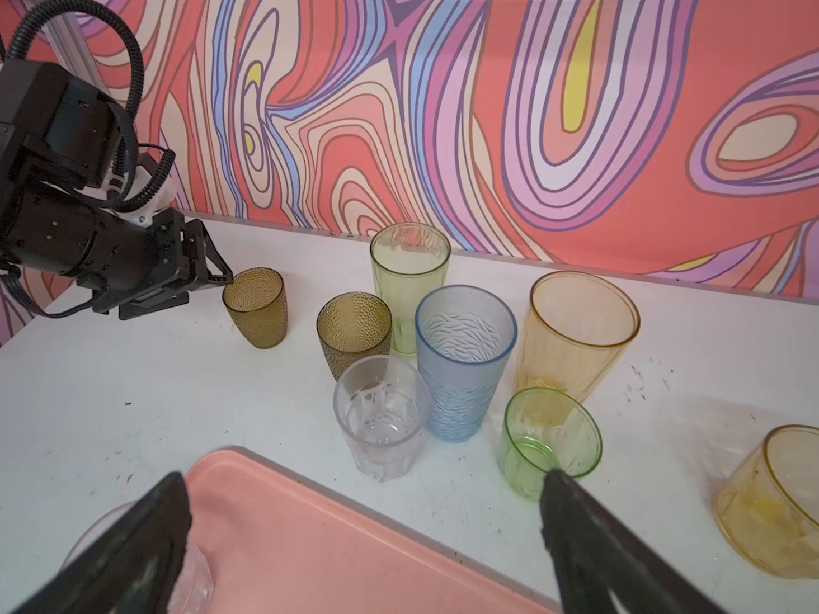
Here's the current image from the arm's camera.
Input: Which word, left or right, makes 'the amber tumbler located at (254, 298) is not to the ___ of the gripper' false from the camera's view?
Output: left
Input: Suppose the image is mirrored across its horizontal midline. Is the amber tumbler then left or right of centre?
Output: left
